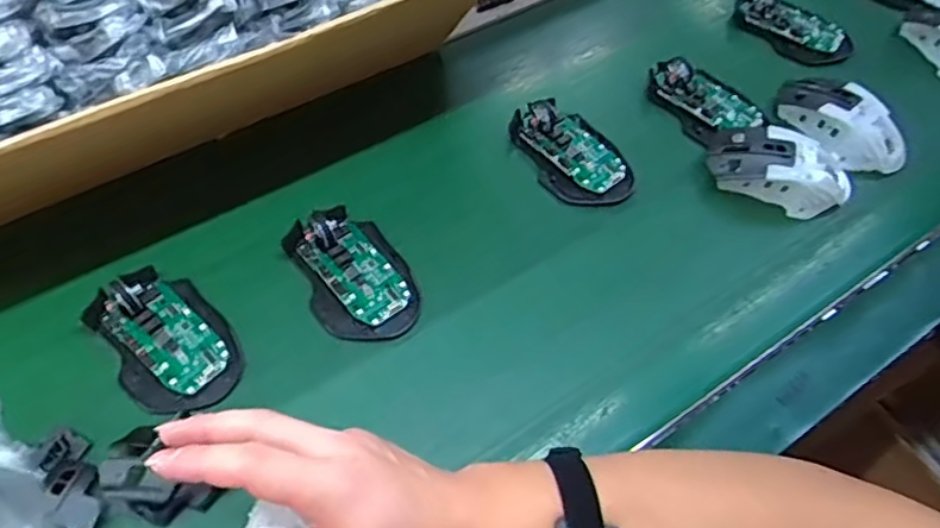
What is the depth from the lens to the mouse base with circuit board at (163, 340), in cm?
45.8
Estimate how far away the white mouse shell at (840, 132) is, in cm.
59.8
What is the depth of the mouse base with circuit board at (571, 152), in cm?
57.1
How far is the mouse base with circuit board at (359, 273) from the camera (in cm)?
49.4
